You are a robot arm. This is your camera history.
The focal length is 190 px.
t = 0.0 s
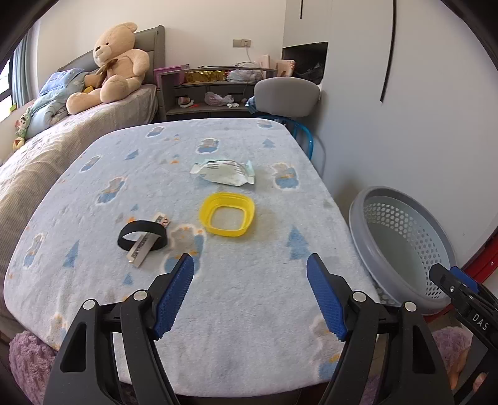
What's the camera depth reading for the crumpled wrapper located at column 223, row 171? 314mm
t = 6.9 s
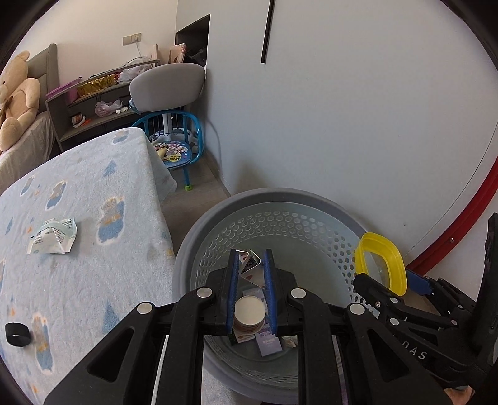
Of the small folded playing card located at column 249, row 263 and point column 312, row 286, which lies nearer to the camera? The small folded playing card located at column 249, row 263
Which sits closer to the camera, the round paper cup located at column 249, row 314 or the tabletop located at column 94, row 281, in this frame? The tabletop
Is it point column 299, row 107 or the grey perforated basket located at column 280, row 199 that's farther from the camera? Point column 299, row 107
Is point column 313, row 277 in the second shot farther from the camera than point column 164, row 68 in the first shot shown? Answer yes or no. No
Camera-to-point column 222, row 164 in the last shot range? 883mm
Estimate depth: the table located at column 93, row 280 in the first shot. 176mm
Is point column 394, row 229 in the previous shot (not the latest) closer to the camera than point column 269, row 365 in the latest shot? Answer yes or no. No
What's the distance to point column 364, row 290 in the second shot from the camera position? 131mm
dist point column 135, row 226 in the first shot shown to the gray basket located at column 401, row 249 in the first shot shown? 527mm
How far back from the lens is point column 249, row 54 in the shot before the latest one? 1382mm
